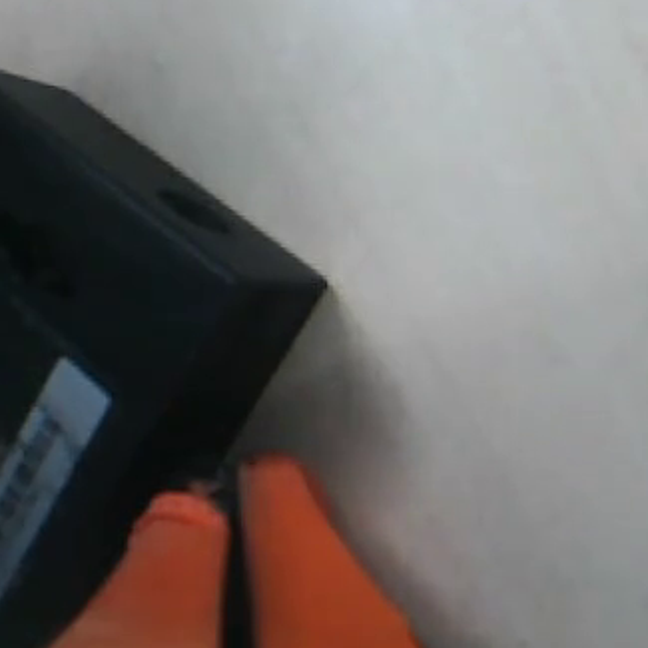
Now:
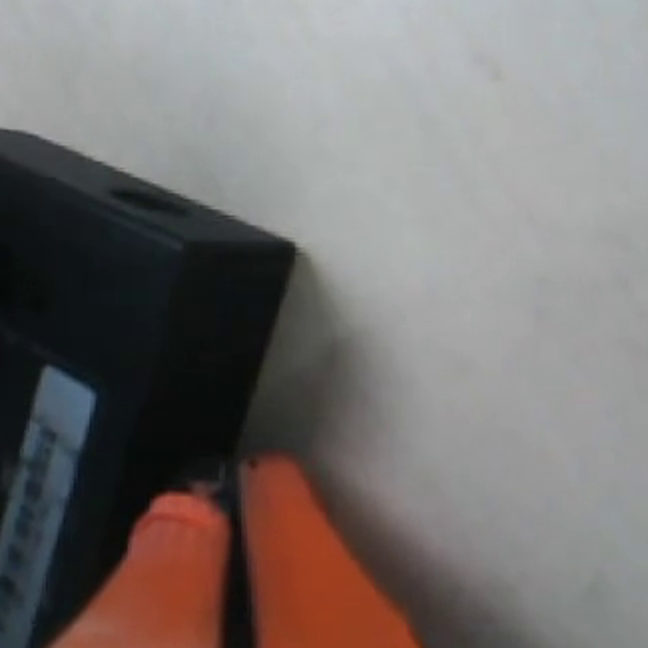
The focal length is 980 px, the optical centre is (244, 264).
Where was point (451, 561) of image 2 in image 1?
[451, 606]
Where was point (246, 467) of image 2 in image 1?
on the gripper
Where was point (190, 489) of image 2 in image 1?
on the gripper
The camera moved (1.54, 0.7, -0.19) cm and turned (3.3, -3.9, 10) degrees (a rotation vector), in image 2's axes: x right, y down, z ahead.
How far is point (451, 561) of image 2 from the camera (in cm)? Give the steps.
Same point in image 1: (451, 606)
Lens distortion: small
With the camera's turn undone = (451, 606) rotated by (-3.3, 3.9, -10) degrees = (591, 629)
Parallax in x = 591 - 451 = 140 px
Pixels from centre = 591 - 244 = 347 px
Depth = (focal length * move right - pixels from centre * move ahead) / parallax = (980 * 1.54 - 347 * (-0.19)) / 140 = (1509.2 - (-65.93)) / 140 = 1575.13 / 140 = 11.3 cm
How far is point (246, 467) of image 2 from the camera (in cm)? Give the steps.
Same point in image 1: it moves with the camera, so can't triangulate
Estimated depth ~ 11.2 cm
